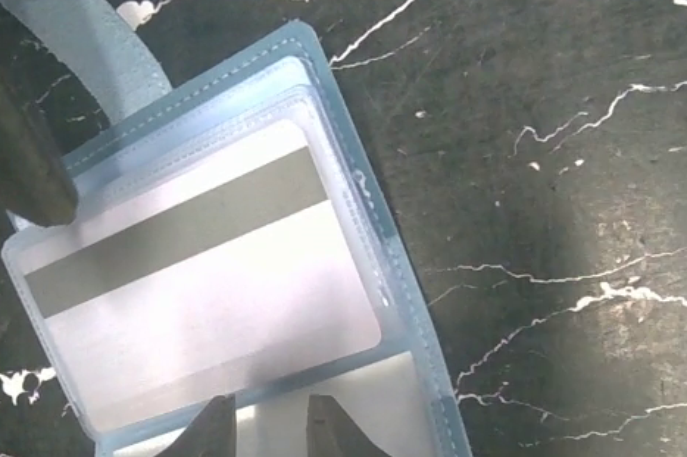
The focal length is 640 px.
Robot, how far are your fingertips from the pocketed credit card?
0.034 metres
